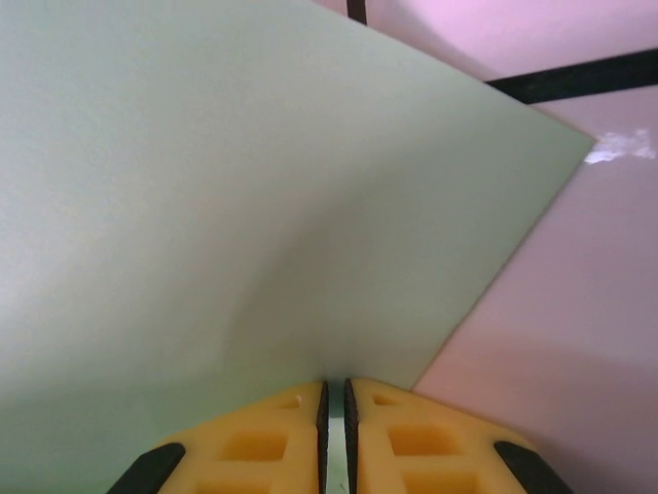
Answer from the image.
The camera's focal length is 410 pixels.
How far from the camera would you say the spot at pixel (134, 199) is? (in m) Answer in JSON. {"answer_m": 0.078}
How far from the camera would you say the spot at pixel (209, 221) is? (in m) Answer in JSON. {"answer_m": 0.079}
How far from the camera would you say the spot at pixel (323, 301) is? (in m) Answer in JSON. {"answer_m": 0.088}
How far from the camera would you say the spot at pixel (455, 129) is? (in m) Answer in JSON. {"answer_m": 0.068}
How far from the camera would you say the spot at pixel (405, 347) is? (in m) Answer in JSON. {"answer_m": 0.087}
